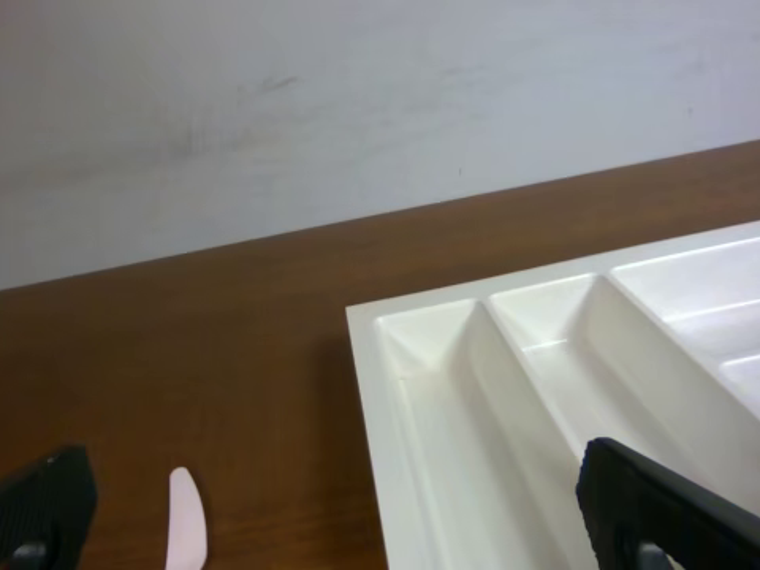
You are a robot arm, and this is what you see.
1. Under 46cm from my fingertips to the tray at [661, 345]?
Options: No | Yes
Yes
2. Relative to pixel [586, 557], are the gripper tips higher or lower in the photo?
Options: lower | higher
higher
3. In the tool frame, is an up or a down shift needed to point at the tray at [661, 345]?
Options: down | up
down
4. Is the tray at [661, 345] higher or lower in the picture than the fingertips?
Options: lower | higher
higher
